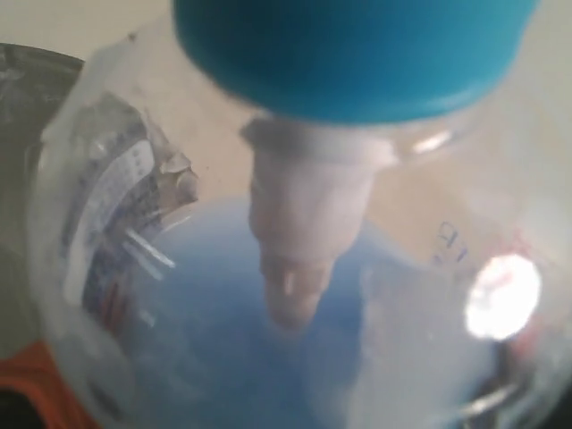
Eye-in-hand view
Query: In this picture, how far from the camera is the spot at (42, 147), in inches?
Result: 10.5 inches.
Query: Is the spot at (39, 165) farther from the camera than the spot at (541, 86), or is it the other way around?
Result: The spot at (541, 86).
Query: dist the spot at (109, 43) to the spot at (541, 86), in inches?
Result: 15.9 inches.
